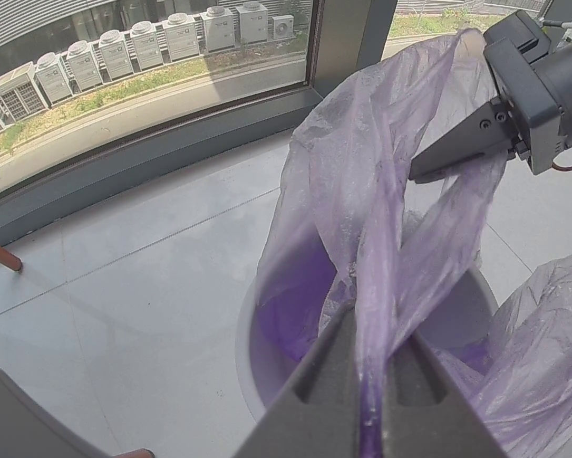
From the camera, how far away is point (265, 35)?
0.477m

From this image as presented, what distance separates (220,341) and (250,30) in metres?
0.551

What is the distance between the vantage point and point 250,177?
22.40 inches

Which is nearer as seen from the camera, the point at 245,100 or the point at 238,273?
the point at 238,273

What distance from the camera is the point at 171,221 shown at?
52.4 cm

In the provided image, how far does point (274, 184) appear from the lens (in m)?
0.559

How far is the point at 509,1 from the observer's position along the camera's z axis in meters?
0.603

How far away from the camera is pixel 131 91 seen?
1.566ft

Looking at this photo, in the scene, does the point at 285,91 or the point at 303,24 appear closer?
the point at 303,24

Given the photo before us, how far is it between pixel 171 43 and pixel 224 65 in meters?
0.120

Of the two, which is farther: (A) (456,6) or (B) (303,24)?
(A) (456,6)

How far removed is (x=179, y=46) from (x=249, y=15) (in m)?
0.144

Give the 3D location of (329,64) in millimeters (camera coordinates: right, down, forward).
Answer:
(78, -344, 508)

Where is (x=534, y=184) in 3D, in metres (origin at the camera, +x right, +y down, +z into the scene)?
(0.661, -0.085, 0.541)

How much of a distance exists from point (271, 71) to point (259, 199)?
0.293m

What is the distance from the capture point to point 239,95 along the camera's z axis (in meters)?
0.588

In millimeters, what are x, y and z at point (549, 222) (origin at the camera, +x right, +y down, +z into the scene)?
(640, 23, 489)

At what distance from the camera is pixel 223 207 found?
0.538 m

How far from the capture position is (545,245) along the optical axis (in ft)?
1.526

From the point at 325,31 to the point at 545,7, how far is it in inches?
57.55

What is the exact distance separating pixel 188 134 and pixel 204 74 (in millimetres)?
126
